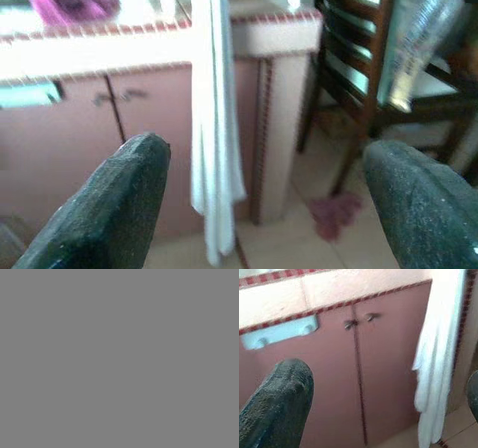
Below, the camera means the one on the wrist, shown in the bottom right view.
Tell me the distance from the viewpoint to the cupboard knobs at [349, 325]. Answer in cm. ~59.3 cm
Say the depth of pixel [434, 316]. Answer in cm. ~58.8 cm
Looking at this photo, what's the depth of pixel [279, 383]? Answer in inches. ~3.1 in
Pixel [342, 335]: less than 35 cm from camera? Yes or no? No
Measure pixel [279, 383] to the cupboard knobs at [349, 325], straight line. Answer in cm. ~52.1 cm
